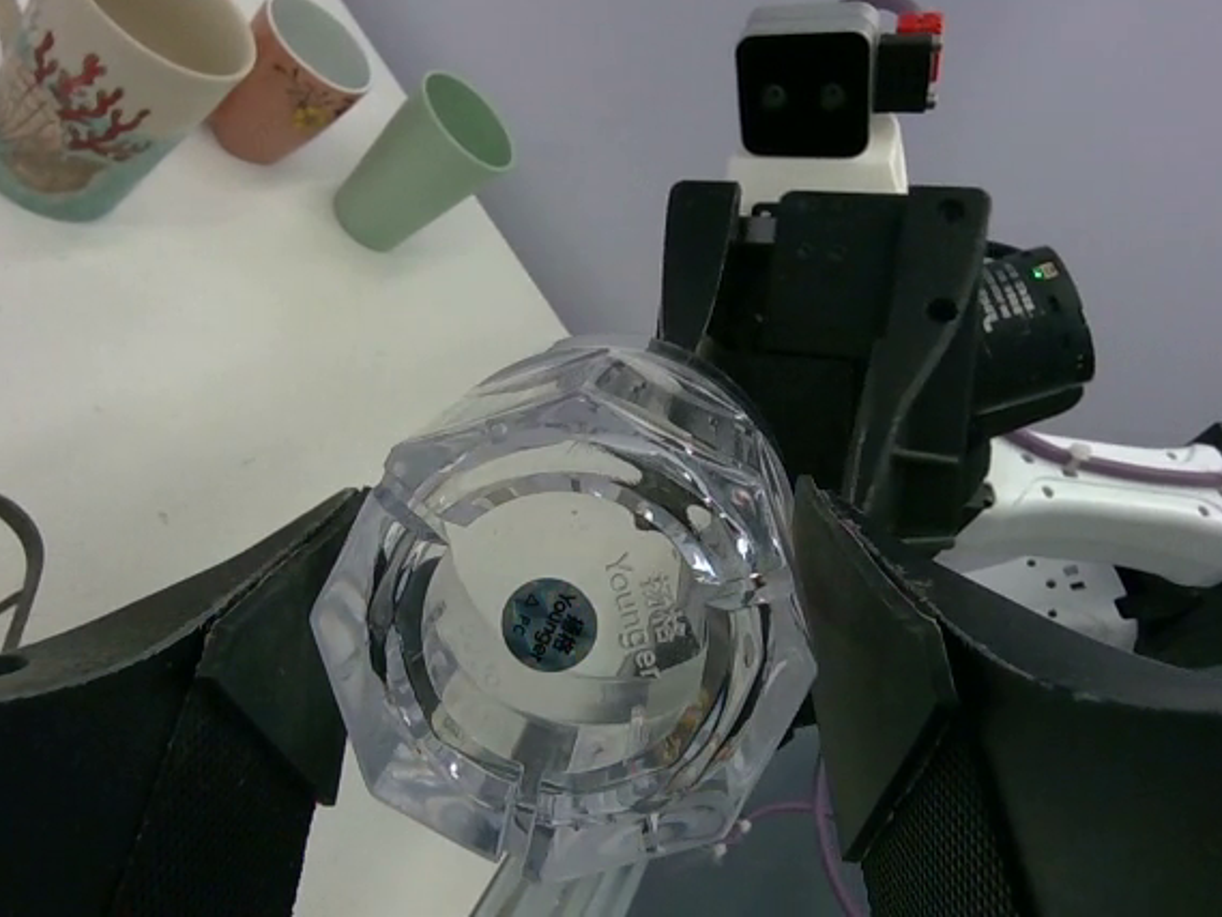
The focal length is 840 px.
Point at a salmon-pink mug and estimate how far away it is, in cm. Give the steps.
Position in the image: (310, 74)
Endpoints: (220, 142), (340, 22)
Apparent span = sqrt((340 - 220)^2 + (142 - 22)^2) = 170 px
Physical span: about 11.8 cm
Depth = focal length * physical span / apparent span = 840 * 11.8 / 170 = 58.3 cm
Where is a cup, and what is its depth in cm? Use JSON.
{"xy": [129, 46], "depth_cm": 37.5}
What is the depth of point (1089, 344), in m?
0.30
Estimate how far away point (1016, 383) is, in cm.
30.7
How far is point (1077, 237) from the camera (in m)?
0.69
